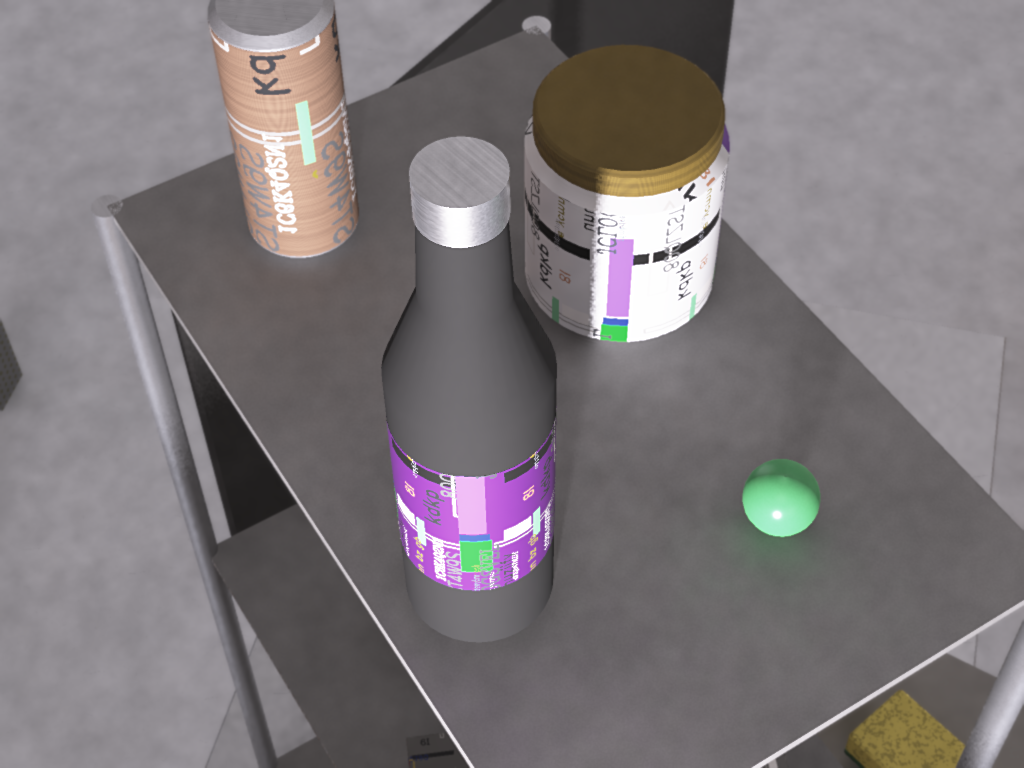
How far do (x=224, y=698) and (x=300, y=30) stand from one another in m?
1.524

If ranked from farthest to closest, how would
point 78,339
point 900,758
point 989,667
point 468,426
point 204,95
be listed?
point 204,95, point 78,339, point 989,667, point 900,758, point 468,426

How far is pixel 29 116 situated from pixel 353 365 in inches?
84.82

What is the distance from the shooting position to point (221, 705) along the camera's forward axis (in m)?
2.081

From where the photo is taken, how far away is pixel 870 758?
127.7 centimetres

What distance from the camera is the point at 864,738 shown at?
128.3 centimetres

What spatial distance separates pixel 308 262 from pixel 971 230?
6.397 feet

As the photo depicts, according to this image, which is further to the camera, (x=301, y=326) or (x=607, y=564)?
(x=301, y=326)

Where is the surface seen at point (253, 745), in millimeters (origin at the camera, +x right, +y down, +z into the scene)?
(-195, 273, 1264)

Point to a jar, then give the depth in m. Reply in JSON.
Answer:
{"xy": [624, 191], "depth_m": 0.678}

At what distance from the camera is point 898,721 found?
1.291 meters

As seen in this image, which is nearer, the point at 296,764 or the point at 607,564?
the point at 607,564

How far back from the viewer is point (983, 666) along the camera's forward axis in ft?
6.898

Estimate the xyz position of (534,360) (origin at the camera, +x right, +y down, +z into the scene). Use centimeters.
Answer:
(0.7, -0.8, 55.3)

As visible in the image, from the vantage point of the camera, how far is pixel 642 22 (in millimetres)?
1268

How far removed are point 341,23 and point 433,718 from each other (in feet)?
6.784

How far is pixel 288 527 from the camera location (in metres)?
1.066

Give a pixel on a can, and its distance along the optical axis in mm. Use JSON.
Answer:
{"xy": [287, 121], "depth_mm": 716}

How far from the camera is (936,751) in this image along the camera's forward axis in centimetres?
127.6
